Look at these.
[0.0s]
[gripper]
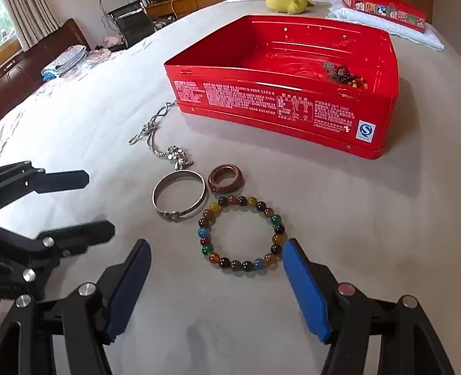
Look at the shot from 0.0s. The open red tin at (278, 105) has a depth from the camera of 202 millimeters.
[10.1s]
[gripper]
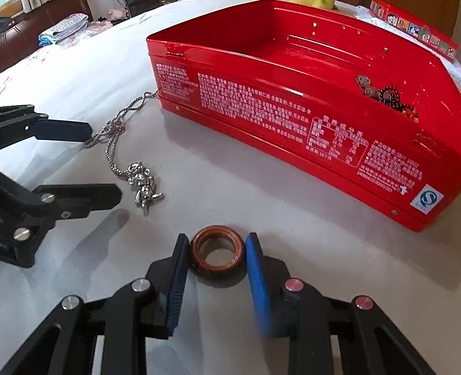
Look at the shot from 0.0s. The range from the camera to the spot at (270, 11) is 566 millimeters.
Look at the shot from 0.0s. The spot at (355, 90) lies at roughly 150 millimeters from the camera.
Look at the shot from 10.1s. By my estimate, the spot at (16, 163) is 166 millimeters from the camera.
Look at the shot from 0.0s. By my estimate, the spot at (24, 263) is 85 millimeters from the camera.
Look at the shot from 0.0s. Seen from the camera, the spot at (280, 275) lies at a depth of 146 millimeters.
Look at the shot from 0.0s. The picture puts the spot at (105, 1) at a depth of 1940 millimeters.
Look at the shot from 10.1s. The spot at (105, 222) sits 131 millimeters from the camera.
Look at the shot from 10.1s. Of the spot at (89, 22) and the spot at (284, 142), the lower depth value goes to the spot at (284, 142).
